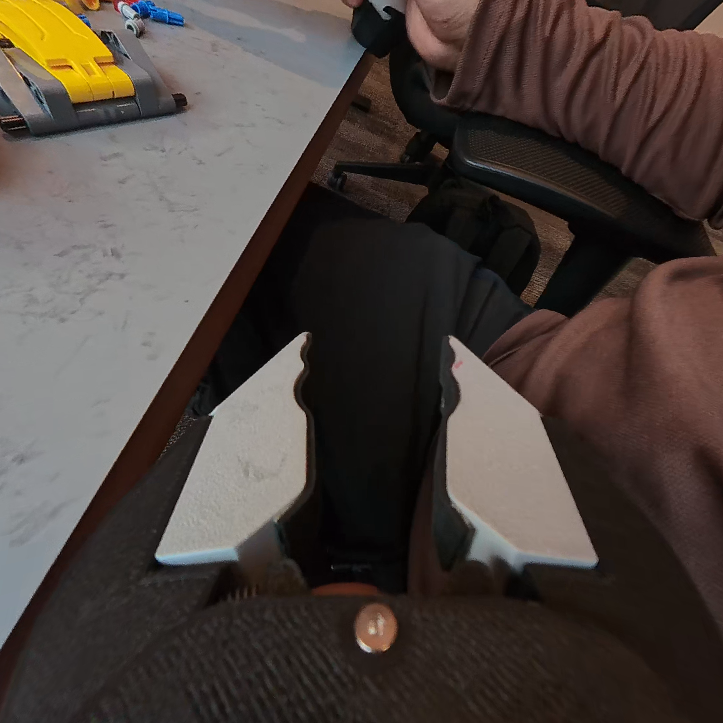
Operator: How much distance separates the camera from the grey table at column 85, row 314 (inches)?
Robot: 4.5 in
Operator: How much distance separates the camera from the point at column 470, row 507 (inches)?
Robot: 2.7 in
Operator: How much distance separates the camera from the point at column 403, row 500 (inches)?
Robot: 8.0 in
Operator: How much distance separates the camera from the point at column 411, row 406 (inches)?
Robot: 9.1 in
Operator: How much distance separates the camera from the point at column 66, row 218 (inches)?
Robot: 5.1 in
